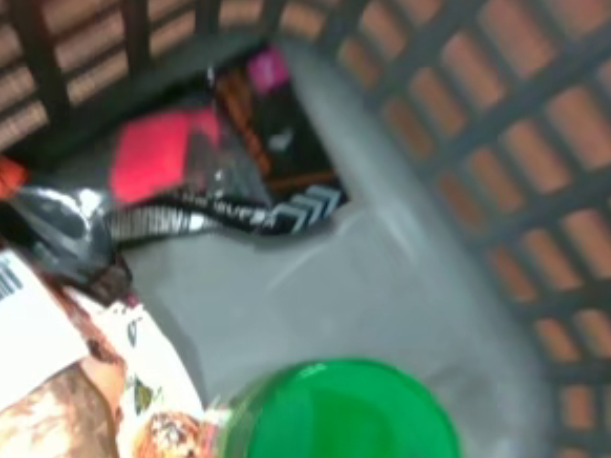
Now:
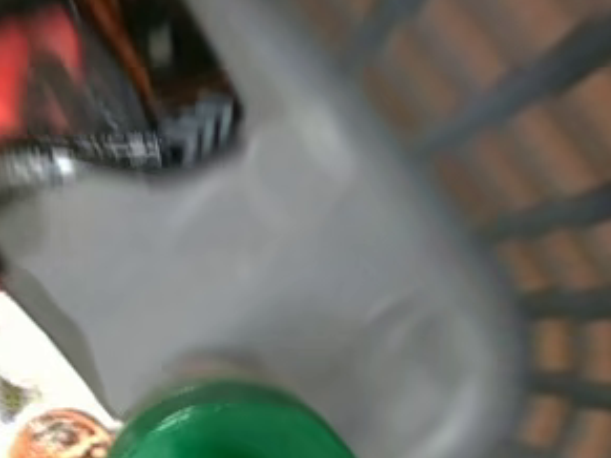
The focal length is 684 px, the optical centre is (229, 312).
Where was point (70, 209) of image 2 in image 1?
[193, 257]
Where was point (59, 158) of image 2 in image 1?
[194, 216]
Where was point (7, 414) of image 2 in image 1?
[137, 408]
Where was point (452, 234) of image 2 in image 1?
[499, 310]
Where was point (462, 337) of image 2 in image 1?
[502, 396]
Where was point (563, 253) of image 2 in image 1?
[593, 325]
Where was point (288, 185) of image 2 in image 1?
[369, 259]
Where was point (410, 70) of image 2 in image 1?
[483, 175]
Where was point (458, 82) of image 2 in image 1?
[522, 186]
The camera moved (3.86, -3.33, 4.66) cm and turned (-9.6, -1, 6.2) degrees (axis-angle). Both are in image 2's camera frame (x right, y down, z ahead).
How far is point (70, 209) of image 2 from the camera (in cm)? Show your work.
In image 1: (193, 257)
Lens distortion: small
Corrected for the turn = (193, 257) rotated by (9.6, 1, -6.2) degrees = (192, 143)
Disparity in x = 192 - 70 = 122 px
Pixels from centre = 192 - 229 = -37 px
Depth = (focal length * move right - pixels from centre * move ahead) / disparity = (684 * 3.86 - (-37) * 4.66) / 122 = (2640.24 - (-172.42)) / 122 = 2812.66 / 122 = 23.1 cm
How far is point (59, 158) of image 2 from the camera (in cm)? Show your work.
In image 1: (194, 216)
Lens distortion: small
Corrected for the turn = (194, 216) rotated by (9.6, 1, -6.2) degrees = (188, 99)
Disparity in x = 188 - 59 = 129 px
Pixels from centre = 188 - 229 = -41 px
Depth = (focal length * move right - pixels from centre * move ahead) / disparity = (684 * 3.86 - (-41) * 4.66) / 129 = (2640.24 - (-191.06)) / 129 = 2831.3 / 129 = 21.9 cm
